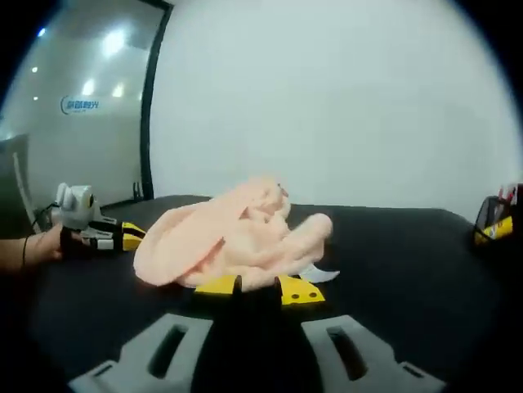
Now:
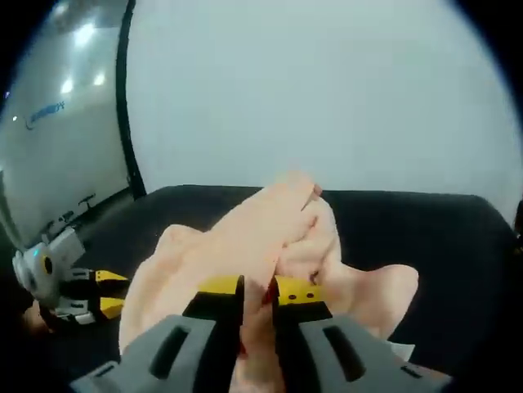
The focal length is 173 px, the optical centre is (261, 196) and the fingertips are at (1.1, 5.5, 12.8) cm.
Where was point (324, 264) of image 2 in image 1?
[273, 216]
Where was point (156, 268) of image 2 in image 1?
[173, 215]
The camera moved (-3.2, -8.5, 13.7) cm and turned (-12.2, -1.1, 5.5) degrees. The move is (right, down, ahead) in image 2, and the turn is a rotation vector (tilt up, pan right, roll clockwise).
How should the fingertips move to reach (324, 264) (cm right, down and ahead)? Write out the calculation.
In image 1: (273, 216)
Lens distortion: too large to triangulate
Depth ≈ 13.5 cm
Right of the camera ≈ 5.4 cm
Down from the camera ≈ 5.9 cm
Offset = (right, down, depth) - fingertips = (5.4, 5.9, 13.5) - (1.1, 5.5, 12.8) = (4.3, 0.4, 0.7) cm
Between the fingers? maybe
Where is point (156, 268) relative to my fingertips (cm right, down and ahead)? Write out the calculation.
In image 1: (173, 215)
Lens distortion: too large to triangulate
Depth ≈ 13.5 cm
Right of the camera ≈ -10.3 cm
Down from the camera ≈ 7.1 cm
Offset = (right, down, depth) - fingertips = (-10.3, 7.1, 13.5) - (1.1, 5.5, 12.8) = (-11.4, 1.6, 0.7) cm
Between the fingers? no
